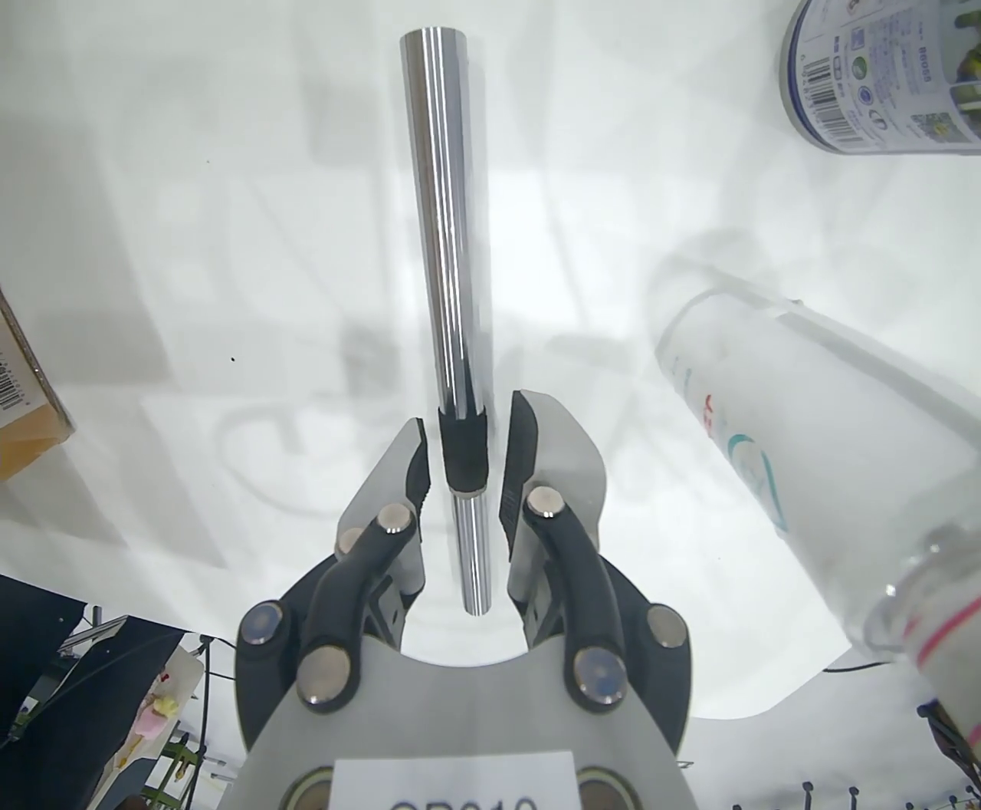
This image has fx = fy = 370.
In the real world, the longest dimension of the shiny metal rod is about 8.6 inches.
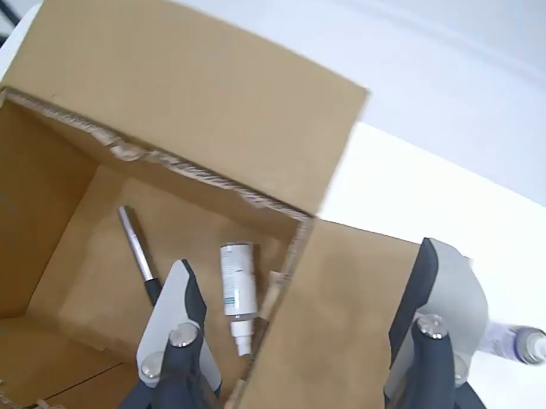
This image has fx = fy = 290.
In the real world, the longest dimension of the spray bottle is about 5.3 inches.
